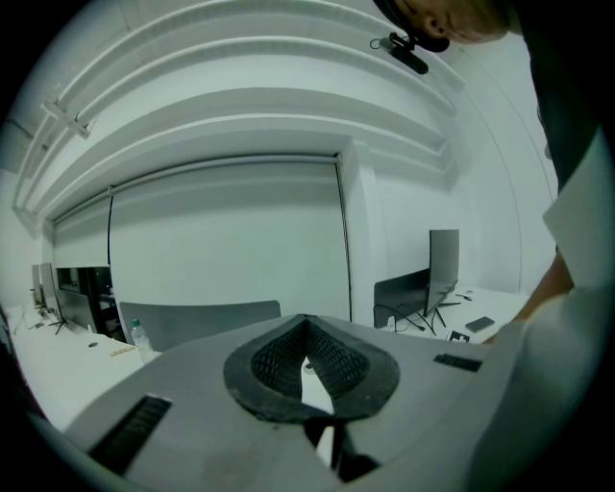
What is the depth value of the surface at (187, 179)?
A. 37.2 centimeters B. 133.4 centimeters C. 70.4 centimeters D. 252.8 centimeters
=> C
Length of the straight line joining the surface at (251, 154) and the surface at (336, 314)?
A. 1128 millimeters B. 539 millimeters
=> A
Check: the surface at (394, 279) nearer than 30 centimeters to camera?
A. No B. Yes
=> A
